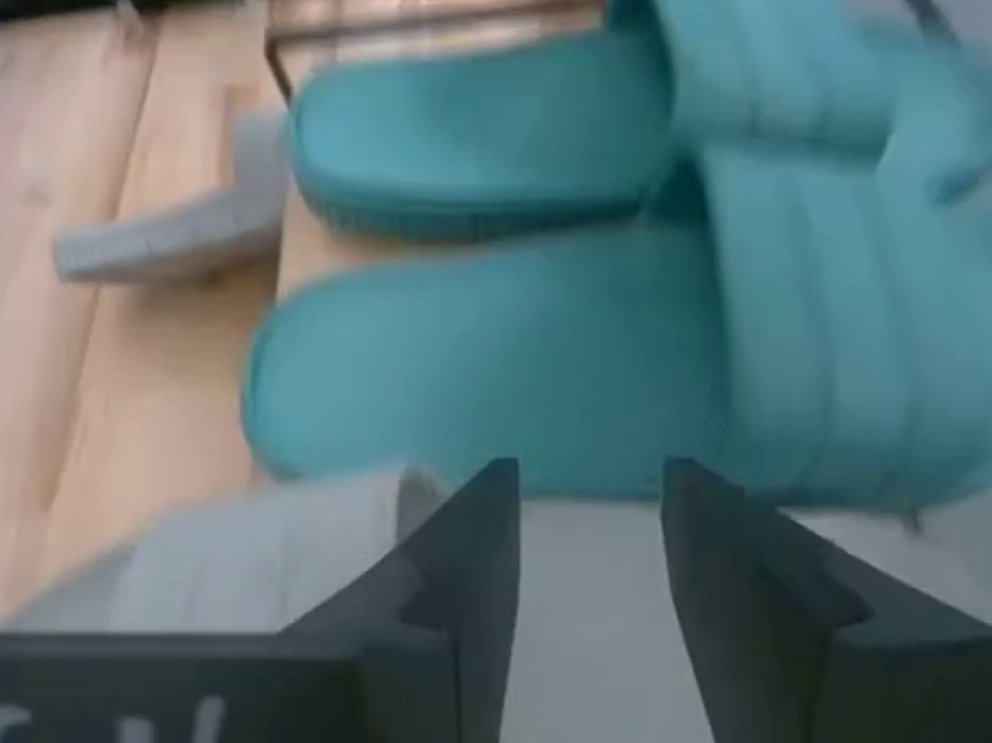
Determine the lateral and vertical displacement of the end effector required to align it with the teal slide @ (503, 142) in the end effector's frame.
0.9 in to the left and 1.6 in up, then it's aligned.
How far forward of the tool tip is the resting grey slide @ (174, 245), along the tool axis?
Roughly 11.3 in ahead of the tips.
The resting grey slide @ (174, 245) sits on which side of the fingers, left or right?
left
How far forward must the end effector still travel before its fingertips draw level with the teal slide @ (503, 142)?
6.7 in forward.
